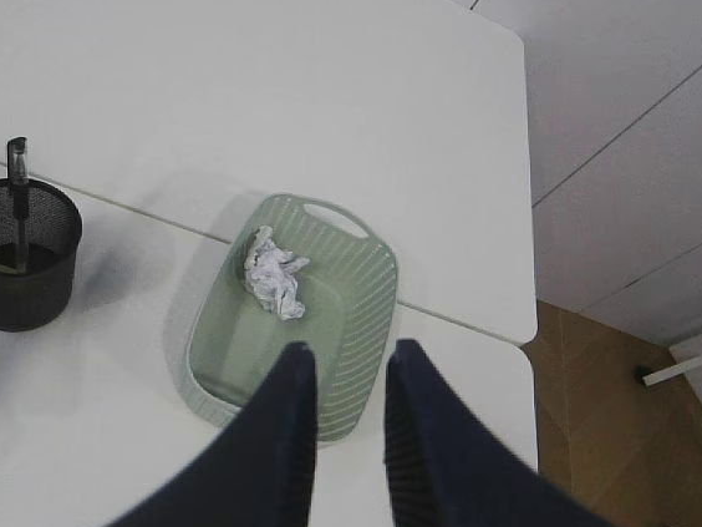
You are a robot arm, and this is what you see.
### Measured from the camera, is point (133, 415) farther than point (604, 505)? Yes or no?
No

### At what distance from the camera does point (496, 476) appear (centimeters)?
About 7.4 cm

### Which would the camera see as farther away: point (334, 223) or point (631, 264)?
Point (631, 264)

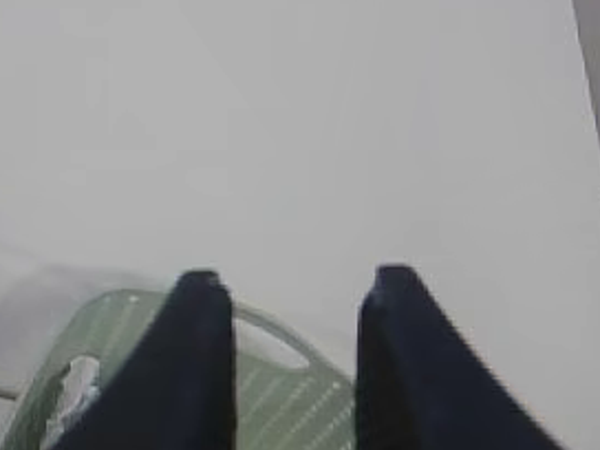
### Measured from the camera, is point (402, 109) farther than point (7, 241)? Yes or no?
Yes

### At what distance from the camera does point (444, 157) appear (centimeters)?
About 72.8 cm

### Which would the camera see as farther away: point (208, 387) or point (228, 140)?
Point (228, 140)

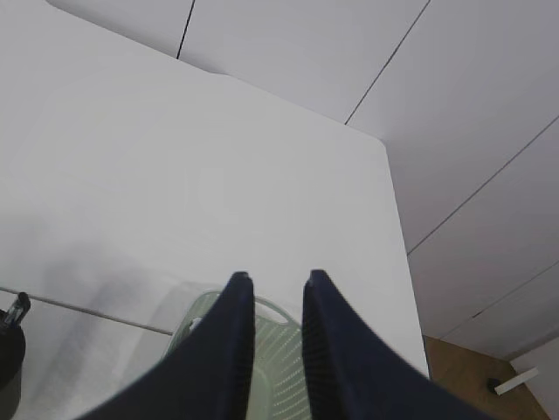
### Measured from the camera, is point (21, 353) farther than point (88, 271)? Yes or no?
No

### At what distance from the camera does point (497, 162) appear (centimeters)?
About 103.0 cm

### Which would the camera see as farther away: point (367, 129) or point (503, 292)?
Point (503, 292)

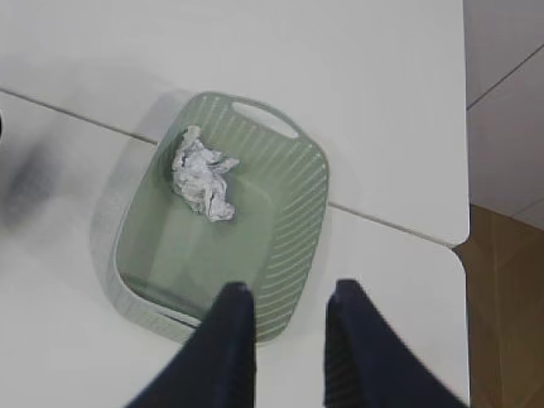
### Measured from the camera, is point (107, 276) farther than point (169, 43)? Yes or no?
No

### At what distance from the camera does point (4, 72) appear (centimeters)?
About 58.7 cm

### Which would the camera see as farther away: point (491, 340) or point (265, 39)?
Point (491, 340)

